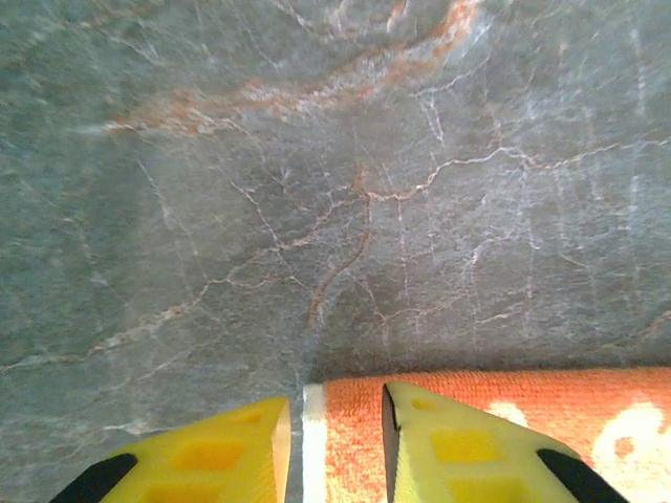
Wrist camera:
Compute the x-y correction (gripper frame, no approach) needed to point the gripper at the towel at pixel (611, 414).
3.1 inches right, 0.8 inches down
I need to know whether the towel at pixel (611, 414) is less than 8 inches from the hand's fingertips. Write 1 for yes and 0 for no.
1
